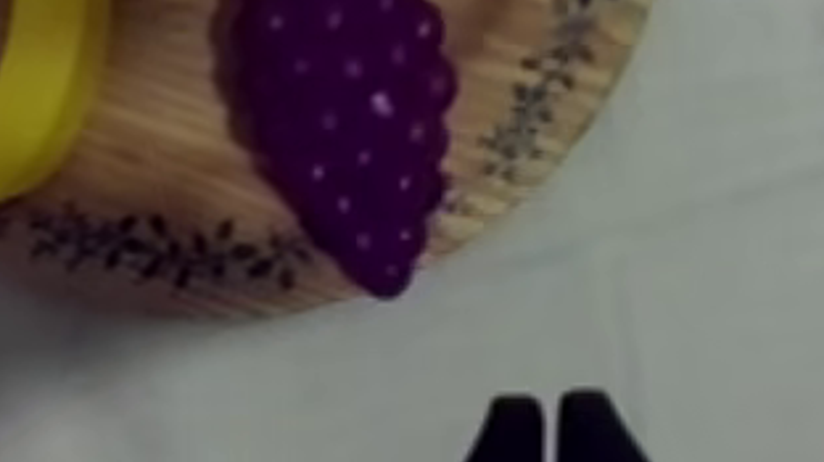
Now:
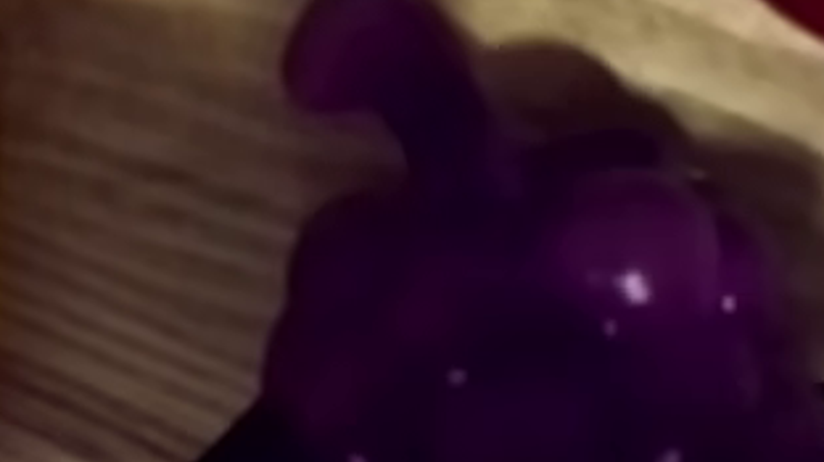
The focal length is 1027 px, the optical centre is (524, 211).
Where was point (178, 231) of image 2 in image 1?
[186, 33]
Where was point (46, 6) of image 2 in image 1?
out of view
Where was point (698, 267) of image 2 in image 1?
out of view
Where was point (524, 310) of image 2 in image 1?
out of view
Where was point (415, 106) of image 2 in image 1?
out of view
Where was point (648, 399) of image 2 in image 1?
out of view
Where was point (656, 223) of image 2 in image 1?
out of view
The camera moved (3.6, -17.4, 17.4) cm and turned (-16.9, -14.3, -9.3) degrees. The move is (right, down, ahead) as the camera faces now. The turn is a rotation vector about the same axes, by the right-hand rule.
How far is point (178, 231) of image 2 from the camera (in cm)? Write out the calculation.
Match in image 1: (186, 33)
Lens distortion: too large to triangulate
Depth ≈ 14.6 cm
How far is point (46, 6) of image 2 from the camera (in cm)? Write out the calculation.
Match in image 1: out of view, so can't triangulate
Depth ≈ 13.0 cm
